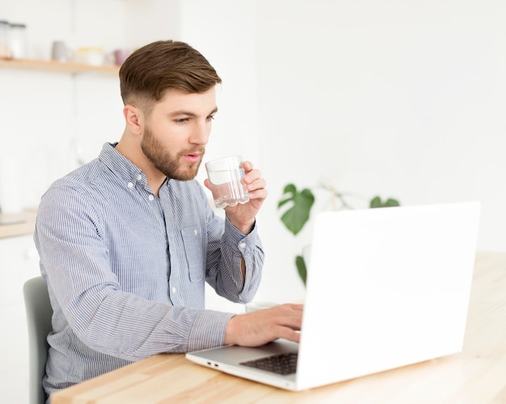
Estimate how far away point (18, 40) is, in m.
3.180
